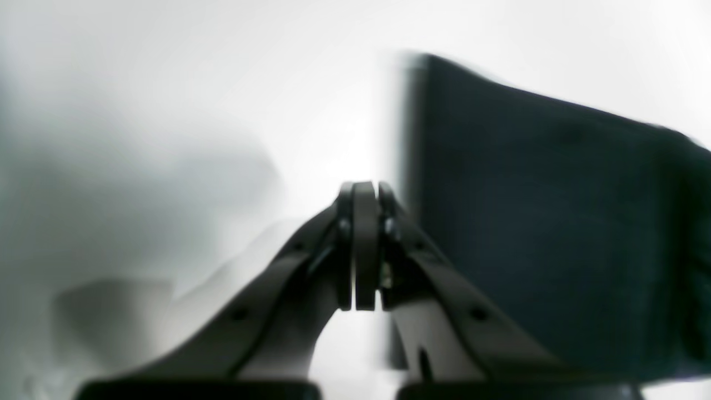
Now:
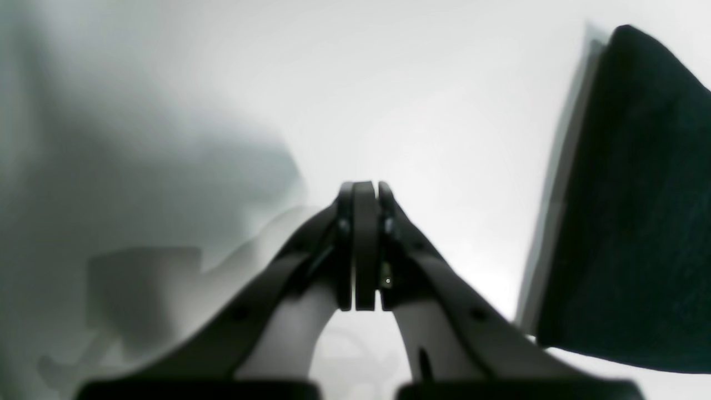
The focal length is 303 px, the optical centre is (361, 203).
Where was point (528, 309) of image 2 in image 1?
[395, 339]
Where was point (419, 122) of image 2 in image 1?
[261, 163]
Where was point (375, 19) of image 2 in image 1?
[204, 61]
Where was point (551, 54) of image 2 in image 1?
[392, 82]
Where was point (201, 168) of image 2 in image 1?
[15, 241]
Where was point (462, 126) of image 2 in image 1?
[308, 162]
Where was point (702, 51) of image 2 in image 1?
[537, 66]
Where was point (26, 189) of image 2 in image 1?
out of view
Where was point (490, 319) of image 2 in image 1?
on the gripper
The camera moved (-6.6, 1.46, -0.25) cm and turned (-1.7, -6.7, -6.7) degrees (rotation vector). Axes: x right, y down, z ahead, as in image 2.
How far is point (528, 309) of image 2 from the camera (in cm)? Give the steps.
Match in image 1: (395, 339)
Lens distortion: small
With the camera's turn undone = (395, 339) rotated by (1.7, 6.7, 6.7) degrees = (415, 336)
Disparity in x = 415 - 528 = -113 px
Pixels from centre = 415 - 361 = 54 px
Depth = (focal length * move right - pixels from centre * move ahead) / disparity = (303 * (-6.6) - 54 * (-0.25)) / (-113) = (-1999.8 - (-13.5)) / (-113) = -1986.3 / (-113) = 17.6 cm
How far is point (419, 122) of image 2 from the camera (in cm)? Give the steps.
Match in image 1: (261, 163)
Lens distortion: small
With the camera's turn undone = (261, 163) rotated by (1.7, 6.7, 6.7) degrees = (304, 146)
Disparity in x = 304 - 419 = -115 px
Pixels from centre = 304 - 361 = -57 px
Depth = (focal length * move right - pixels from centre * move ahead) / disparity = (303 * (-6.6) - (-57) * (-0.25)) / (-115) = (-1999.8 - 14.25) / (-115) = -2014.05 / (-115) = 17.5 cm
